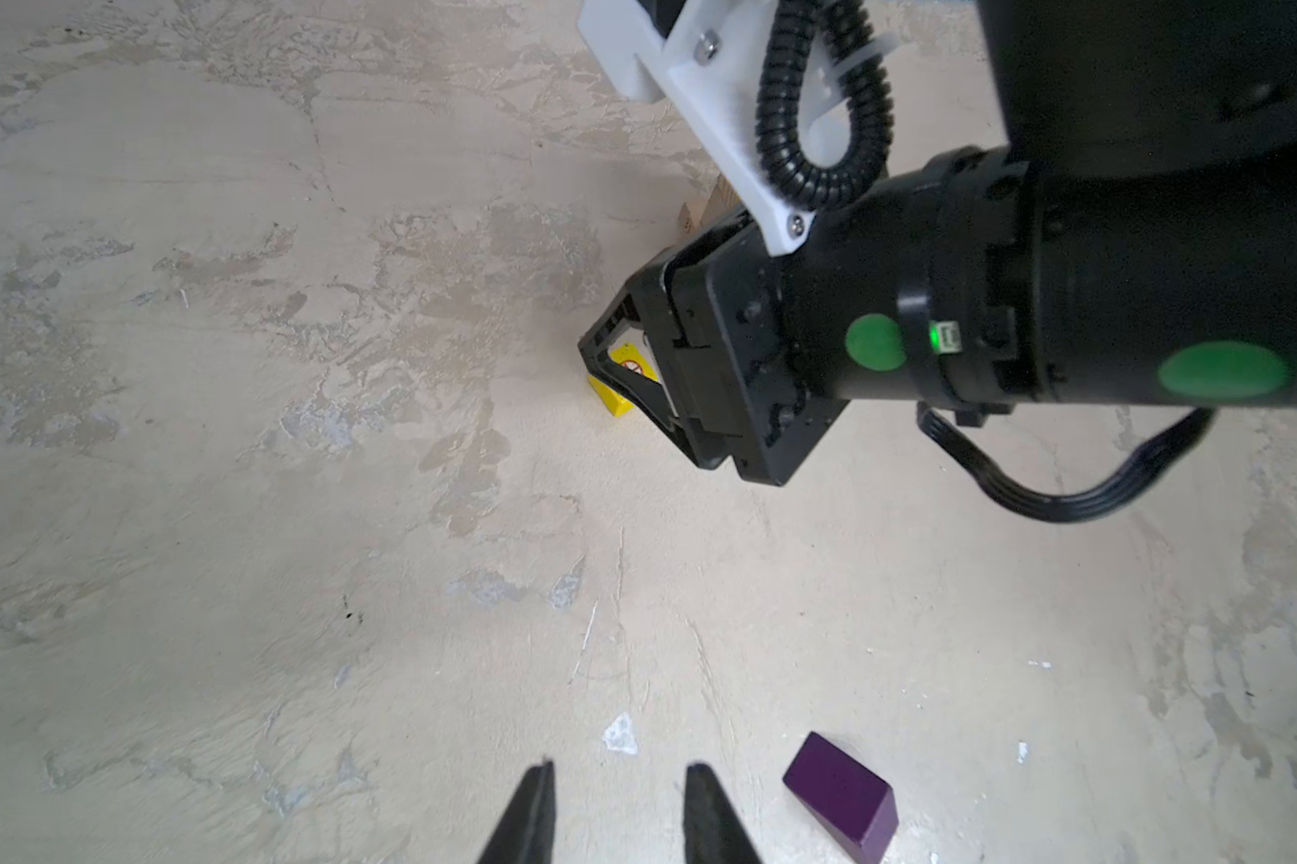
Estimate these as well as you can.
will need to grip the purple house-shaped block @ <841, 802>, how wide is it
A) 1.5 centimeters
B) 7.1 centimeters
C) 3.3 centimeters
C) 3.3 centimeters
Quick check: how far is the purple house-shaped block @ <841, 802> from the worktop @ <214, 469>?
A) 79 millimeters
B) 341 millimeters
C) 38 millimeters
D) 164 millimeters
B) 341 millimeters
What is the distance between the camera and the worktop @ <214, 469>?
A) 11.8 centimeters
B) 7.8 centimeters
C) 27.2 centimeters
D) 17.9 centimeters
C) 27.2 centimeters
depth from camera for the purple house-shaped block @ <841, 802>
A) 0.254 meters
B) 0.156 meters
A) 0.254 meters
